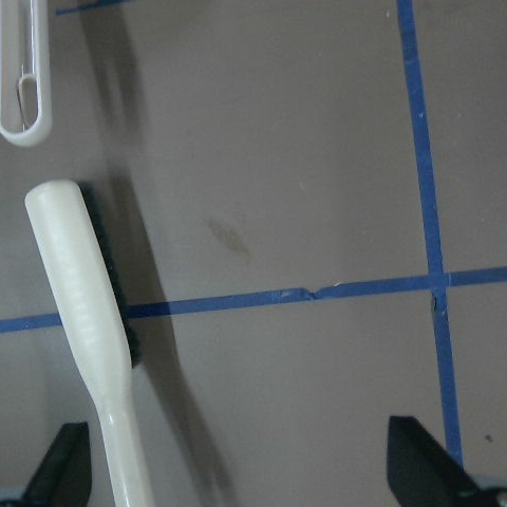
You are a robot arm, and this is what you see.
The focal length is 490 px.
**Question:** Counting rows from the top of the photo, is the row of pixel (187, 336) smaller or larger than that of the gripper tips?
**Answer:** smaller

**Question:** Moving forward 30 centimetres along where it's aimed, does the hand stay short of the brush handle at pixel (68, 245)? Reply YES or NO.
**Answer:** NO

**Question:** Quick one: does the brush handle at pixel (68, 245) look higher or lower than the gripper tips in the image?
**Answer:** higher

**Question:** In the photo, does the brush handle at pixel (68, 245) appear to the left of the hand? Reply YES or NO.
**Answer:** YES

